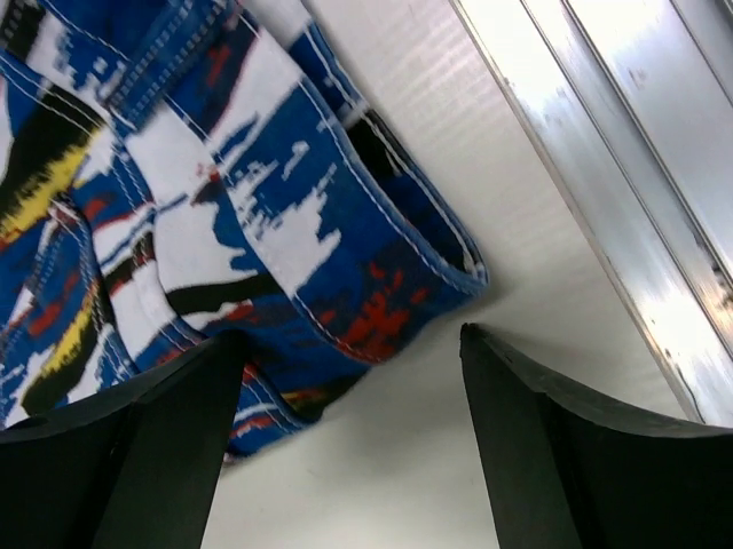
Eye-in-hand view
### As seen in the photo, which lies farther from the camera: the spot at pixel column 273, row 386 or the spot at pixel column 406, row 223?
the spot at pixel column 273, row 386

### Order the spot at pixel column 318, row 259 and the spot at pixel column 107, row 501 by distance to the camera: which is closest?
the spot at pixel column 107, row 501

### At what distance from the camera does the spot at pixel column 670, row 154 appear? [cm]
12.1 cm

